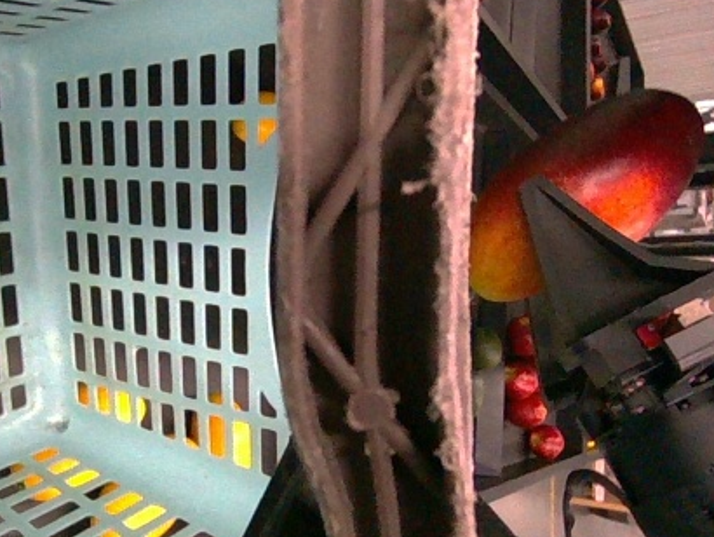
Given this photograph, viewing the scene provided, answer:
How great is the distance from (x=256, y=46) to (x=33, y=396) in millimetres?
218

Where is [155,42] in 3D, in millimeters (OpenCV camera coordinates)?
(-84, -94, 286)

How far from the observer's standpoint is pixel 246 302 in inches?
11.50

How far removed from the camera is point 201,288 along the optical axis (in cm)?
30.3

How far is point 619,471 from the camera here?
0.250 metres

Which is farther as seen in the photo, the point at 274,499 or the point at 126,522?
the point at 126,522

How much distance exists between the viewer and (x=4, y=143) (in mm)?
322

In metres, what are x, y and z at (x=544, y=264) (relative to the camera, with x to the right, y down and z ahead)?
(0.065, -0.001, 0.253)

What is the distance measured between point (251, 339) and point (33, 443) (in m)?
0.142

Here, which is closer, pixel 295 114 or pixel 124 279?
pixel 295 114

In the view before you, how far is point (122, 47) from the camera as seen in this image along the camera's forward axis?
29.5 cm

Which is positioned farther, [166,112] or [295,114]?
[166,112]

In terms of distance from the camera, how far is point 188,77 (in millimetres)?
283

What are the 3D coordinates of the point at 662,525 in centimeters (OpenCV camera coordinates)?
(10.2, 8.6, 24.0)

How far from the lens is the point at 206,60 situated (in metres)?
0.278

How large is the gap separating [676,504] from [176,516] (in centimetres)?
19.9

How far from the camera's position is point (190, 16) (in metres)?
0.271

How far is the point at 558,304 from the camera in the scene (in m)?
0.248

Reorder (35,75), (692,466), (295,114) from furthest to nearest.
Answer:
(35,75) → (692,466) → (295,114)

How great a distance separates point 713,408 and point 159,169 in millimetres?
231

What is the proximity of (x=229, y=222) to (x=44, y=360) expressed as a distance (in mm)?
142

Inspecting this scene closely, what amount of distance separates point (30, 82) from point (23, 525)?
0.206 meters

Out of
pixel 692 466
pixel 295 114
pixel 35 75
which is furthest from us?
pixel 35 75
